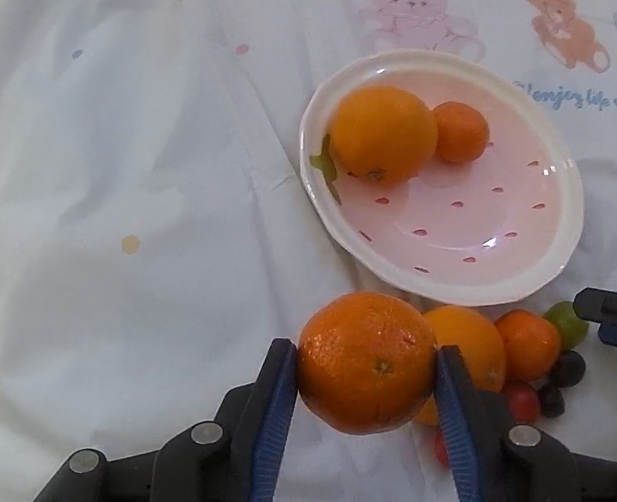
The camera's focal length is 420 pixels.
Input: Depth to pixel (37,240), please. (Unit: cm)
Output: Approximately 20.7 centimeters.
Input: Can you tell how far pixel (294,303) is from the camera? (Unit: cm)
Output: I'd estimate 22.3 centimeters.
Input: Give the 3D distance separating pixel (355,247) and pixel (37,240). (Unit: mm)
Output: About 182 millimeters apart.
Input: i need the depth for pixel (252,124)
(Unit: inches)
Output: Approximately 10.3 inches.
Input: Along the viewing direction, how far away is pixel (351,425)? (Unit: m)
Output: Around 0.110 meters.
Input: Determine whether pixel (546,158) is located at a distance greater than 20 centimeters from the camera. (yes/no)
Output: yes
